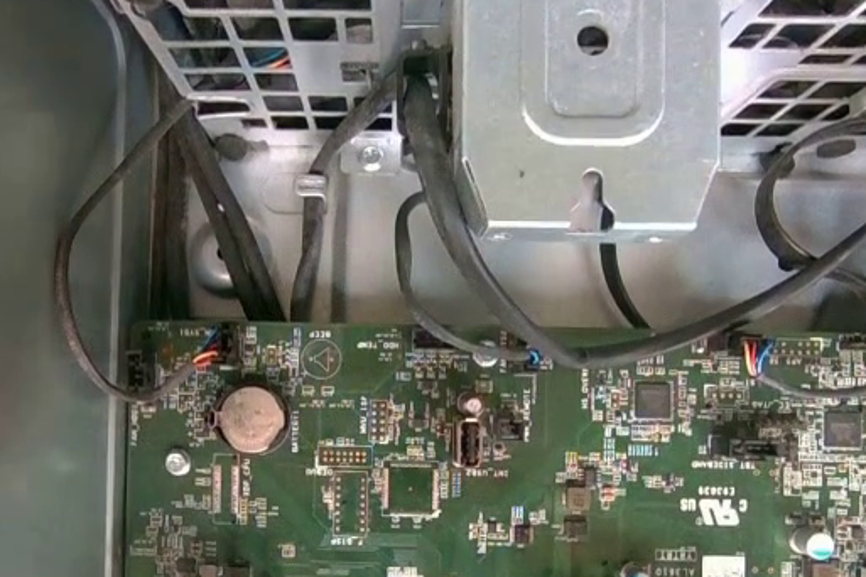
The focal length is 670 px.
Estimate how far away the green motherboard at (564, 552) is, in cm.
20.6
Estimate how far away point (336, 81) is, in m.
0.181
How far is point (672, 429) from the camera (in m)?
0.204
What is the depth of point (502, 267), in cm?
22.0
